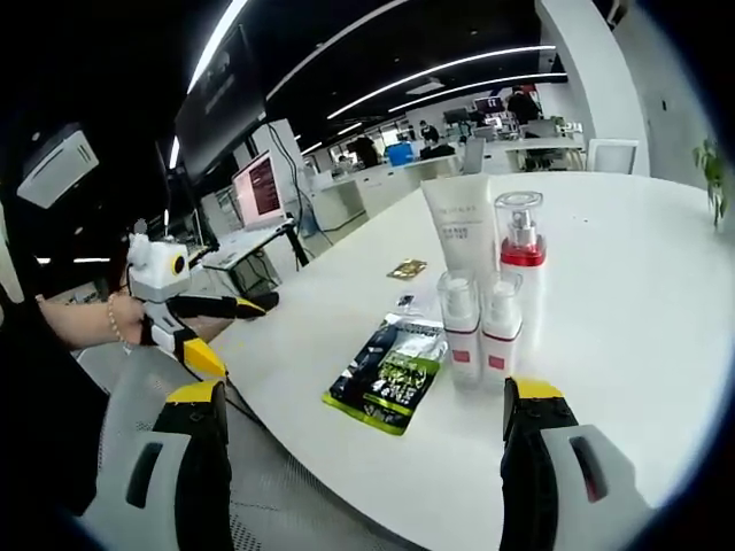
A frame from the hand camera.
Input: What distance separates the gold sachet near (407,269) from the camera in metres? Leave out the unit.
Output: 0.477
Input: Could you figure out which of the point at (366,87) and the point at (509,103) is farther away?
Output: point at (366,87)
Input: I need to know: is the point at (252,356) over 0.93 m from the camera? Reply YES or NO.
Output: NO
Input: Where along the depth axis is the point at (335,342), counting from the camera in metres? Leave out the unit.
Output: 0.358
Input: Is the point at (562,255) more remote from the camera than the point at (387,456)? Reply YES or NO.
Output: YES
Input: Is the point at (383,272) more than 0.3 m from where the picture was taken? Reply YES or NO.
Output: YES
